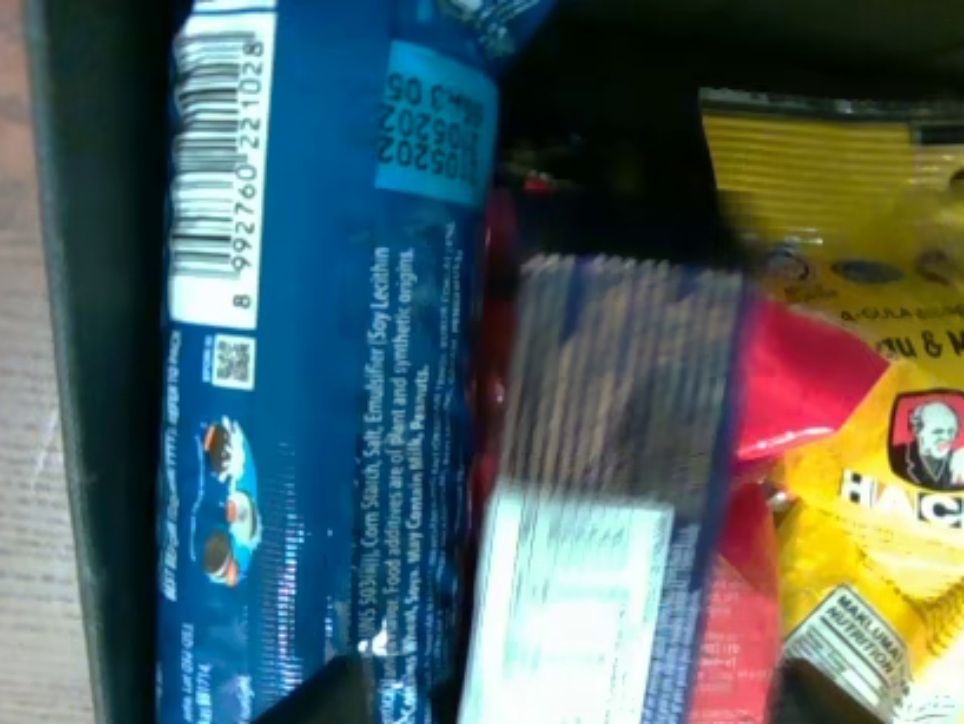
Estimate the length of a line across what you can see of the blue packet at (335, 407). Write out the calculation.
Actual size ≈ 3.6 cm
Edge pixels: (166, 385), (467, 424)
Apparent size = √((467 - 166)² + (424 - 385)²) = 304 px
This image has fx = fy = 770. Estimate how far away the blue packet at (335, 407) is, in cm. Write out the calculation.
Depth = focal length · actual size / apparent size = 770 · 3.6 / 304 = 9.1 cm
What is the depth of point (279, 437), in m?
0.09
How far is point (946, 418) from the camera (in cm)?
12.2
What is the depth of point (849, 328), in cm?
11.6
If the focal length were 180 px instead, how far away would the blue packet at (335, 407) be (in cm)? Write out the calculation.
Depth = focal length · actual size / apparent size = 180 · 3.6 / 304 = 2.1 cm
